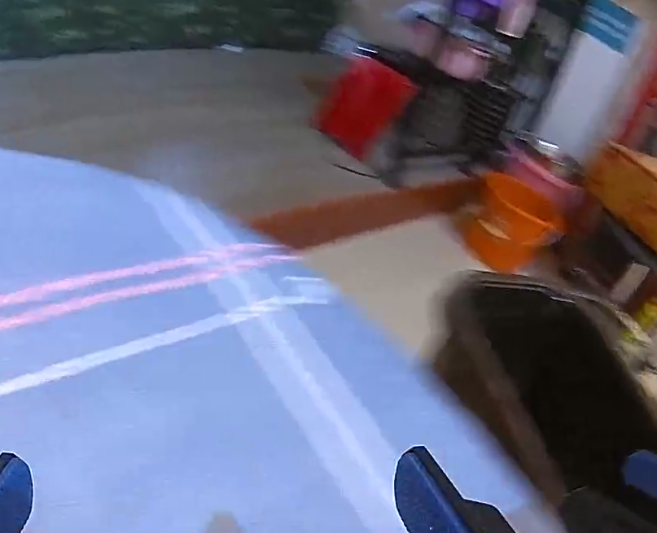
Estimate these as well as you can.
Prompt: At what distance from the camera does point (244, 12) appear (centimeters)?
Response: Point (244, 12) sits about 230.3 centimeters away.

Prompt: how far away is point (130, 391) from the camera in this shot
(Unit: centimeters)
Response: 20.0 centimeters from the camera.

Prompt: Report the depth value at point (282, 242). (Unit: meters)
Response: Roughly 1.358 meters from the viewpoint.

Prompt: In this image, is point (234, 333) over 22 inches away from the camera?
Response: nope

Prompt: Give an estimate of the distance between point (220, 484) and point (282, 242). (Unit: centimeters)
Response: Estimated: 119.0 centimeters.

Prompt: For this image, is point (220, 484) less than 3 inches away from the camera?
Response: nope

